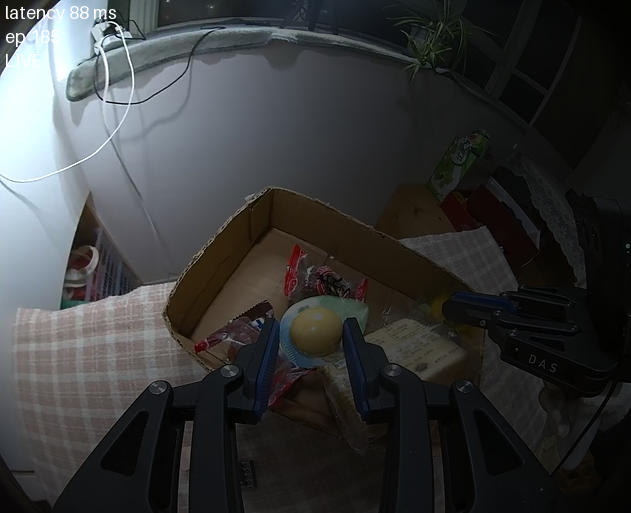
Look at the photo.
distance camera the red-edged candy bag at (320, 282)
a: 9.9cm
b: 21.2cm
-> b
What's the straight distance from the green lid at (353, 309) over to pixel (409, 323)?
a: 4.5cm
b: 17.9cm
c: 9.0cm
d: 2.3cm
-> c
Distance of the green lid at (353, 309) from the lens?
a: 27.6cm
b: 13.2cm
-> b
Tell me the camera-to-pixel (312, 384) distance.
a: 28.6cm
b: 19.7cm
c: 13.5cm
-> b
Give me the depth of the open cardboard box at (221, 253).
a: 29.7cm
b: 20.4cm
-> b
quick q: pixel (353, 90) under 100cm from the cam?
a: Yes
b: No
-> a
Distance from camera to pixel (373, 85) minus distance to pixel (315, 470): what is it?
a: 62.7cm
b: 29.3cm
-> b
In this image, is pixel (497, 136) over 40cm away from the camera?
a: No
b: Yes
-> b
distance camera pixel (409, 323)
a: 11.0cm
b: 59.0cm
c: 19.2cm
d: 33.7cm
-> c
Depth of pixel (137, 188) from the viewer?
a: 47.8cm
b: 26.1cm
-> a
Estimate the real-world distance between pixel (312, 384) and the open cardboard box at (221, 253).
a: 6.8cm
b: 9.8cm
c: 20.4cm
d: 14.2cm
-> d
